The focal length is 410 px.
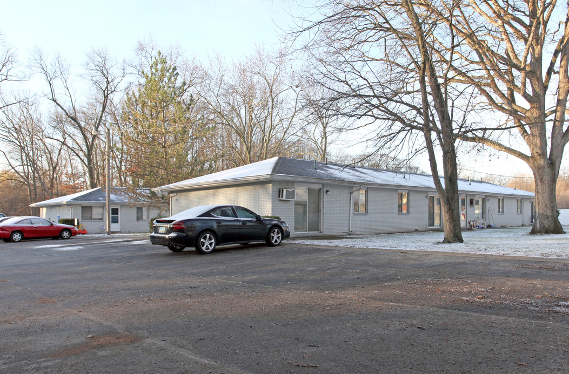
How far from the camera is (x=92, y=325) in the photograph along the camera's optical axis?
4867 millimetres

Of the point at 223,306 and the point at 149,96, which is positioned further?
the point at 149,96

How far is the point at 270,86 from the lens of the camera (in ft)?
115

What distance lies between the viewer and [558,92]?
18561mm

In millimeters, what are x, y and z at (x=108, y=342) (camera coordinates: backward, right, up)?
(-4215, -1803, -1598)

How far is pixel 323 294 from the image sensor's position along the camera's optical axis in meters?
6.36

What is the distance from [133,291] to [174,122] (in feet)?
71.3

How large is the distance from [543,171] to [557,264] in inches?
485

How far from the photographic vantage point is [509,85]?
58.7 ft

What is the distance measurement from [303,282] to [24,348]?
4425 mm

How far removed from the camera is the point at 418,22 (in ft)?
42.2

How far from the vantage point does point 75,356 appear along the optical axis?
3.83 metres

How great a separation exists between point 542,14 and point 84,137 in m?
43.1

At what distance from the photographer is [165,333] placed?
4543 mm

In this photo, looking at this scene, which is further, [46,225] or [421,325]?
[46,225]

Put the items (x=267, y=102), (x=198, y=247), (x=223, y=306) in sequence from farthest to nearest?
(x=267, y=102) → (x=198, y=247) → (x=223, y=306)

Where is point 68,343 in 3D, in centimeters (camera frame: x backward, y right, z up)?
(-421, -220, -160)

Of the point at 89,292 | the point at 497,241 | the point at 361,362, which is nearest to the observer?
the point at 361,362

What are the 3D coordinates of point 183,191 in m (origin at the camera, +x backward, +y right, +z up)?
(-23.38, -5.75, -0.24)

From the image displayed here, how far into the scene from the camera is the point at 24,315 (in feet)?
17.7

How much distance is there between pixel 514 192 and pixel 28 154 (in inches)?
2029

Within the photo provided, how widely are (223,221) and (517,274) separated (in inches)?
314

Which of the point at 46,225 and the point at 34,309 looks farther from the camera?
the point at 46,225
